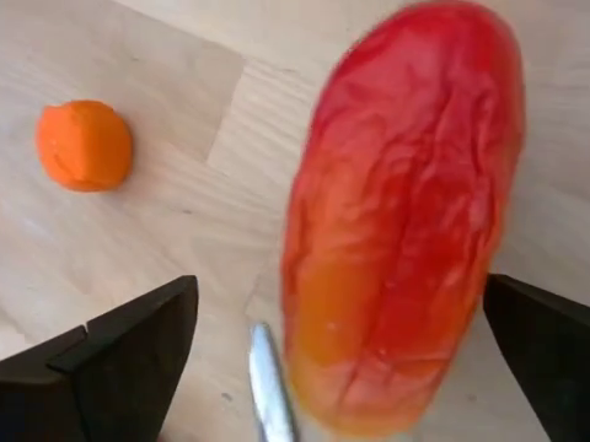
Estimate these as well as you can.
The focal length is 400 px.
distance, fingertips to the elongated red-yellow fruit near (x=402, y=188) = 4 cm
